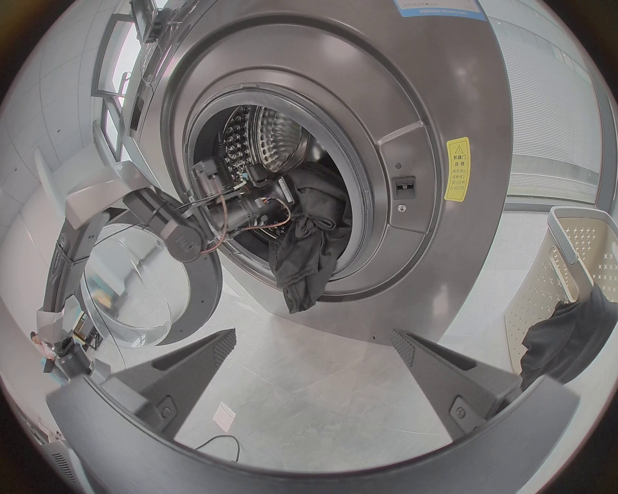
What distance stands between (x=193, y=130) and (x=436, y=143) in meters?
0.282

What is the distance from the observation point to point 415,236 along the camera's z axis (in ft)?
0.537

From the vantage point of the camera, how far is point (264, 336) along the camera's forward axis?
0.557m

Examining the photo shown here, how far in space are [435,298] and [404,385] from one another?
0.284 m

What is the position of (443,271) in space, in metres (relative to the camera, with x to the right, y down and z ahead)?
(0.162, 0.030, 0.167)

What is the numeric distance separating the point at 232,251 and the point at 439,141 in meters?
0.439

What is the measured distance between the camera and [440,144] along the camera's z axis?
9.2 centimetres

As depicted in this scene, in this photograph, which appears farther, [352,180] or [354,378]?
[354,378]

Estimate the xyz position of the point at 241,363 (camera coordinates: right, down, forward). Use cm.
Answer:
(-23.9, 41.0, 49.3)

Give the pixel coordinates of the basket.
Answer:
(579,258)

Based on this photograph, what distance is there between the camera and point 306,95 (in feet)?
0.370

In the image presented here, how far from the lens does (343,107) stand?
0.366 ft

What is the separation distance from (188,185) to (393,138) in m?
0.362

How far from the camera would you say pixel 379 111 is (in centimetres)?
10.2

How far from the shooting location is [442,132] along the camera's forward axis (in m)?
0.086

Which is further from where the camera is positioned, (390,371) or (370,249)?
(390,371)

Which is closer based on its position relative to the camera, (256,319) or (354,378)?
(354,378)

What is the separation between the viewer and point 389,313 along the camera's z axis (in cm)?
27.9
